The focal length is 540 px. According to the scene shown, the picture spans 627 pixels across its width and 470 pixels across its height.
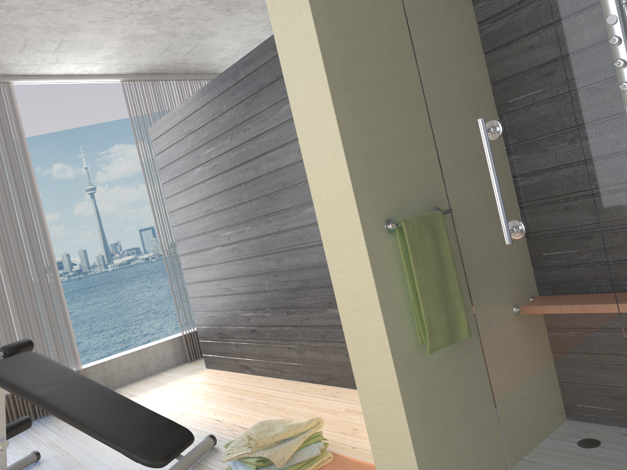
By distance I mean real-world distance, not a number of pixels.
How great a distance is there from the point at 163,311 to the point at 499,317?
33331mm

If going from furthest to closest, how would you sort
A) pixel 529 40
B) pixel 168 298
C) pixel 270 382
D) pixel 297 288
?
pixel 168 298 → pixel 270 382 → pixel 297 288 → pixel 529 40

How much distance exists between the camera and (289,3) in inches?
66.7

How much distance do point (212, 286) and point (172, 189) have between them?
0.90 meters

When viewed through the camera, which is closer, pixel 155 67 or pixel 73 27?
pixel 73 27

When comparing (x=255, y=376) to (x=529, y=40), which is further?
(x=255, y=376)

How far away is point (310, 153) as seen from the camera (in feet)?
5.77

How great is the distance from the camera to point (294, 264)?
3444mm

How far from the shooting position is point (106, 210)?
107ft

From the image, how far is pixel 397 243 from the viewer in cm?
173

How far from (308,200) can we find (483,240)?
1921 millimetres

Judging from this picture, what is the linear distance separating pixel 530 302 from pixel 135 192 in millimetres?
33616

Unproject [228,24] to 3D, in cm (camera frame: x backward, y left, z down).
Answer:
(-445, 69, -173)

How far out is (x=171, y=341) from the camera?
202 inches

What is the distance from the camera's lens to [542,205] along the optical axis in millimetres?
1223

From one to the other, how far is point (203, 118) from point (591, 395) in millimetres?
3301

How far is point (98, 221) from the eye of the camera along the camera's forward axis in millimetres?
32471

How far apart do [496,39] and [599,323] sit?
0.67 metres

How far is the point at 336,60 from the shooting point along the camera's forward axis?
167 centimetres

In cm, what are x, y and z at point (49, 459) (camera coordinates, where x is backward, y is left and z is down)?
(-326, 158, 135)

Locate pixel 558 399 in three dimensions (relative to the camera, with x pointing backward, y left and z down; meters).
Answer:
(-1.29, -0.58, 0.39)

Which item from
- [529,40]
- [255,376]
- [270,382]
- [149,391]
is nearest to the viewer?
[529,40]

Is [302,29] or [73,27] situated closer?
[302,29]
